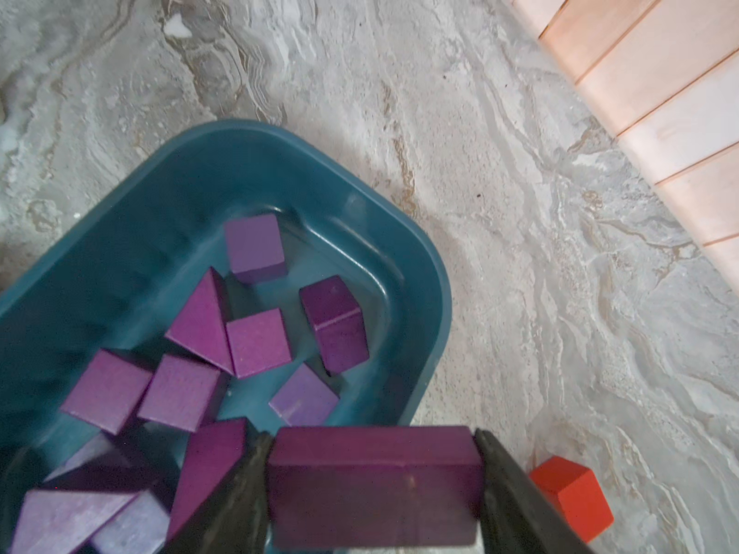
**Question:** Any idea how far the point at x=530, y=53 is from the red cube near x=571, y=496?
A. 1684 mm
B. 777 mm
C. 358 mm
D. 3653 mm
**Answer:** C

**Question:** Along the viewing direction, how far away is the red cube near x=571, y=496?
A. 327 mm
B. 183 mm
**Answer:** B

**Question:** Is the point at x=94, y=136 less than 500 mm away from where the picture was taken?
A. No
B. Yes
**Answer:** B

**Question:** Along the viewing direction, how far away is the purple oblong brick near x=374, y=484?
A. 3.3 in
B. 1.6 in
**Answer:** A

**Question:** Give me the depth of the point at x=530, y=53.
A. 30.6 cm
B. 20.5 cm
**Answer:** A

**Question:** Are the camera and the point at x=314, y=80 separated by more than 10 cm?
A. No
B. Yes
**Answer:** B

